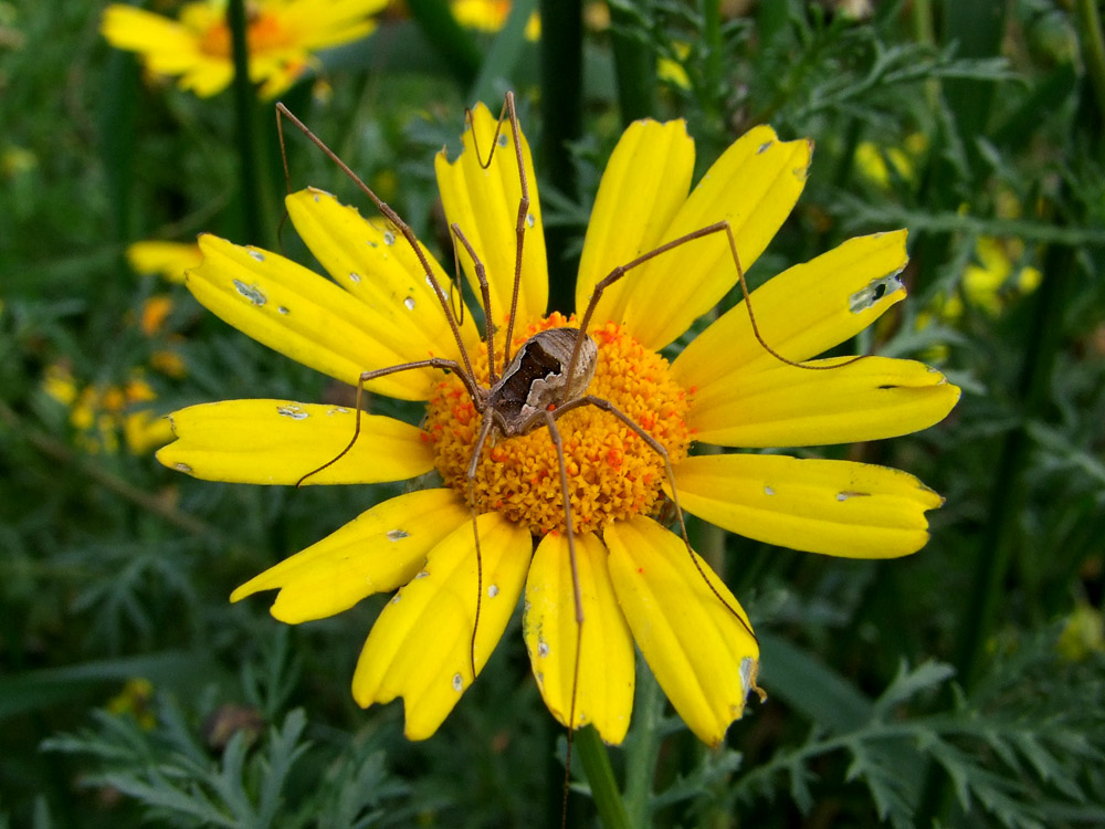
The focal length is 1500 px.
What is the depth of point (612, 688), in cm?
8.7
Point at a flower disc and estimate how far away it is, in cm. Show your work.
Location: (582, 433)
Opposite edges: (437, 467), (684, 418)
Span in the image = √((684 − 437)² + (467 − 418)²) = 252 px
Real span ≈ 1.7 cm
Depth = focal length × real span / span in the image = 1500 × 1.7 / 252 = 10.1 cm
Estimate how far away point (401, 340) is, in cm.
10.5
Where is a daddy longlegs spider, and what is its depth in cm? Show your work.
Location: (530, 368)
Opposite edges: (282, 108), (751, 633)
Span in the image = √((751 − 282)² + (633 − 108)²) = 704 px
Real span ≈ 4.7 cm
Depth = focal length × real span / span in the image = 1500 × 4.7 / 704 = 10.0 cm
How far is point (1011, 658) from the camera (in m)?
0.115
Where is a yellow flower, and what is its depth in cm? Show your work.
Location: (595, 443)
Opposite edges: (169, 465), (954, 388)
Span in the image = √((954 − 169)² + (465 − 388)²) = 789 px
Real span ≈ 5.1 cm
Depth = focal length × real span / span in the image = 1500 × 5.1 / 789 = 9.7 cm
